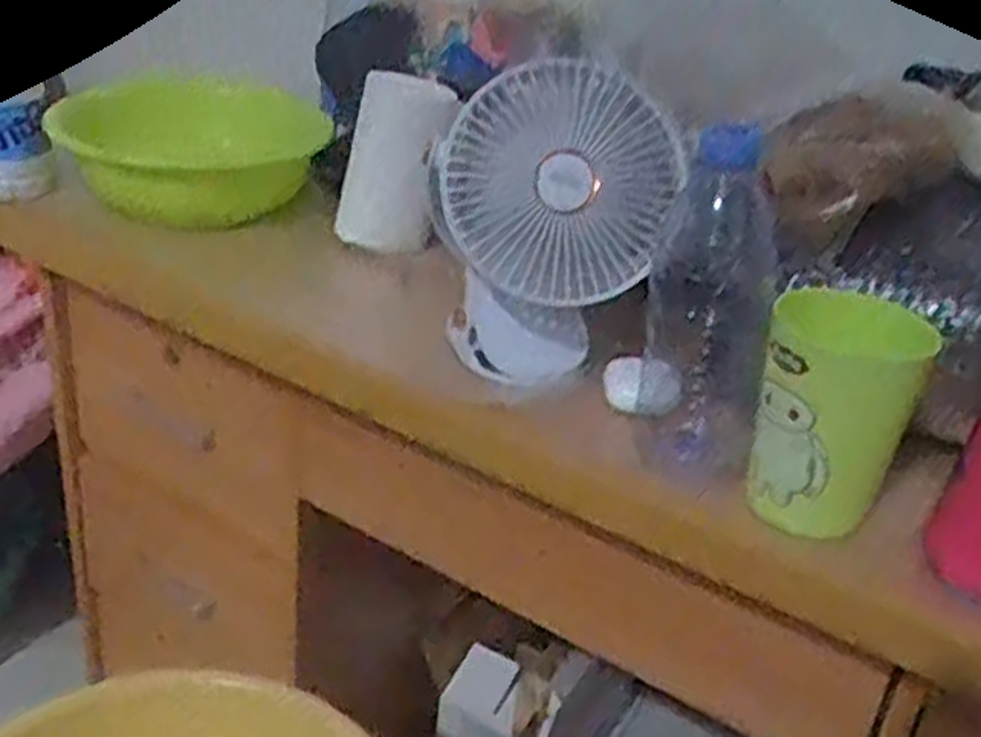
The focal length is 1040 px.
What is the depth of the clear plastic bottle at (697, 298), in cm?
57.9
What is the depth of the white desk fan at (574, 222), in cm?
64.5
